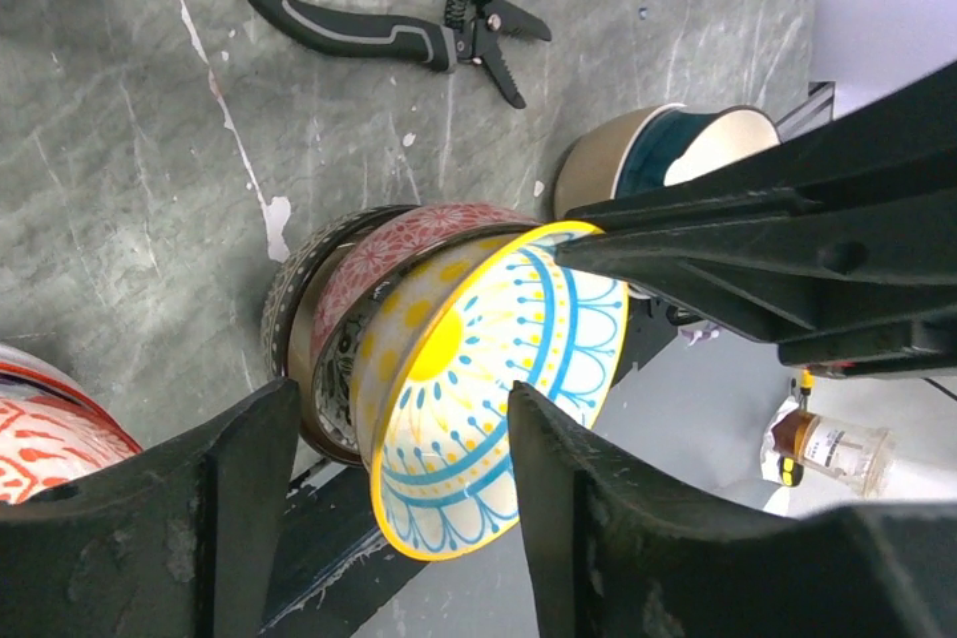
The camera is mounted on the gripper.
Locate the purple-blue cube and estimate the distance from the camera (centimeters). No purple-blue cube visible
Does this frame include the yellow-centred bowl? Yes
